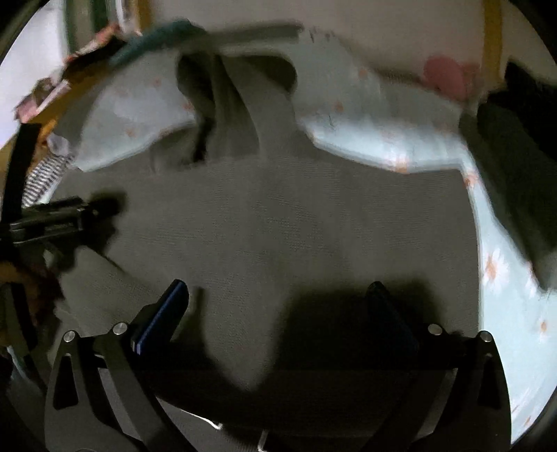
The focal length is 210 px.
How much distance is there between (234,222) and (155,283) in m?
0.09

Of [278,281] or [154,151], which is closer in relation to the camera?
[278,281]

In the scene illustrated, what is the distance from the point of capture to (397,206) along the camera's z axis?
0.569 feet

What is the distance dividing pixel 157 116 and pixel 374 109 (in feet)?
1.50

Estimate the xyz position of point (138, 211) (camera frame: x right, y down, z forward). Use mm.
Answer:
(-141, -14, 180)

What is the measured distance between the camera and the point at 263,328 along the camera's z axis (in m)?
0.14

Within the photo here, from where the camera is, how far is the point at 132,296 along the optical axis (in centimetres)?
14.6

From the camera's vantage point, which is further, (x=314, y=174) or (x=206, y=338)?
(x=314, y=174)

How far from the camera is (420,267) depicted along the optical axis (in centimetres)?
14.1

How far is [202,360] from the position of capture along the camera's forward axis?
0.12 m

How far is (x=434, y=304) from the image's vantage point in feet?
0.41

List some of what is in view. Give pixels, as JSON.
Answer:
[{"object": "sleeve", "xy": [240, 104]}]

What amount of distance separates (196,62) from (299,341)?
47.1 cm

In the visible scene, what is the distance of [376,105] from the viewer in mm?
361

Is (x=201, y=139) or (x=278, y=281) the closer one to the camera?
(x=278, y=281)

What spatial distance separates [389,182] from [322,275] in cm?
11.8

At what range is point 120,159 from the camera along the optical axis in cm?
27.7

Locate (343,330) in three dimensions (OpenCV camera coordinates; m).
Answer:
(0.046, 0.073, 0.129)
